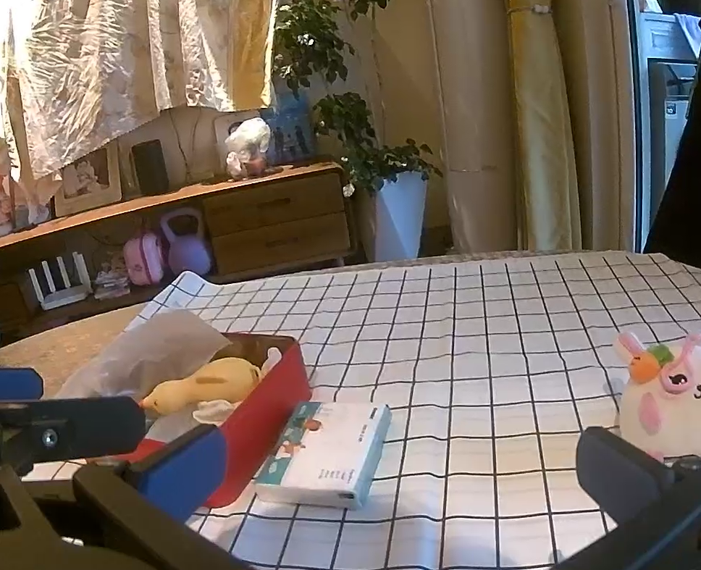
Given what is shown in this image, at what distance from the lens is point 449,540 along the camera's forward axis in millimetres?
334

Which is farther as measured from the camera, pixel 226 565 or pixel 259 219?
pixel 259 219

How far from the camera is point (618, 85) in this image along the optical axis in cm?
150.5

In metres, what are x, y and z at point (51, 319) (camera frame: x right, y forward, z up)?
(-1.250, 2.016, -0.131)

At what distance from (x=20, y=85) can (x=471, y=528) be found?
229.1 cm

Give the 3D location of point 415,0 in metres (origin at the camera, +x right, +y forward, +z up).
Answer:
(0.222, 1.849, 1.082)

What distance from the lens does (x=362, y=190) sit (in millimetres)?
1956

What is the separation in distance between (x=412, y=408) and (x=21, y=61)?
7.205 ft

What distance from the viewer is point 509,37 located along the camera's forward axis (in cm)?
162.3

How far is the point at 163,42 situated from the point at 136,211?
2.145 ft

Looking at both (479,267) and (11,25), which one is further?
(11,25)

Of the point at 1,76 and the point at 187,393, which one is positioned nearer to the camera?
the point at 187,393

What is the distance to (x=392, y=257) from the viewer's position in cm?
206.5

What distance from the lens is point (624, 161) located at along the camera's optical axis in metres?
1.583

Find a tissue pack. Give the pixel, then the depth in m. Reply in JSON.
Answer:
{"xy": [326, 453], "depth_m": 0.417}

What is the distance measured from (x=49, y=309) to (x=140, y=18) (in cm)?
121.0

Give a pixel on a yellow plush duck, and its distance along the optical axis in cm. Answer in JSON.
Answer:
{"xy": [210, 380], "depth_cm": 46.3}

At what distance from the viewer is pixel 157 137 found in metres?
2.085

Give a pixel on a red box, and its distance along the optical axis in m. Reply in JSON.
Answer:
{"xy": [264, 420], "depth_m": 0.462}

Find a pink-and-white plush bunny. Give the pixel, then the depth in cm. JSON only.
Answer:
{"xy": [688, 402], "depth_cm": 31.9}

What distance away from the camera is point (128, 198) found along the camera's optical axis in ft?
6.860
